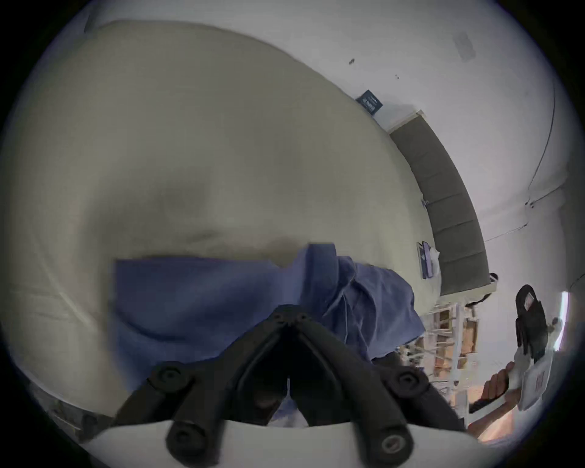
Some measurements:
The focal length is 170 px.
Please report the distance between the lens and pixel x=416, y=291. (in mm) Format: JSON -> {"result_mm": 432}
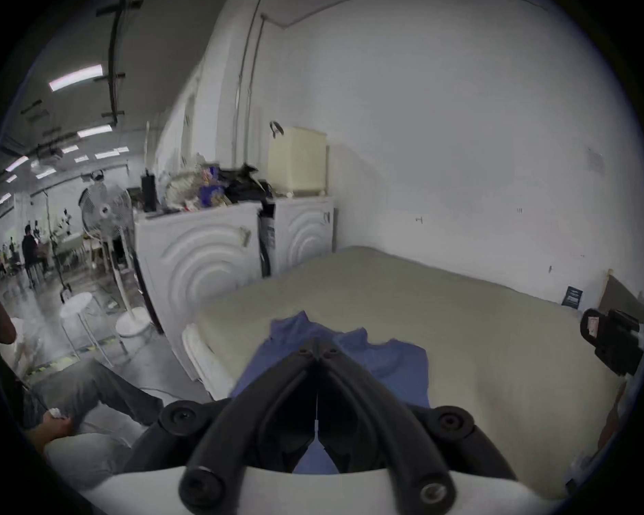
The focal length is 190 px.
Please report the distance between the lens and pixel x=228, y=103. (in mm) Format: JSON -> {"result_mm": 1193}
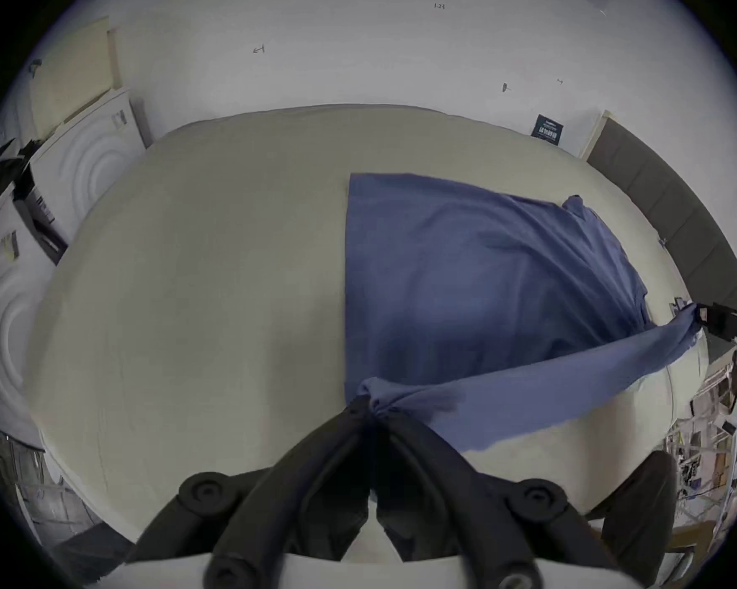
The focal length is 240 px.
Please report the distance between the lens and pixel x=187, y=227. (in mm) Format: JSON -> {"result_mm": 293}
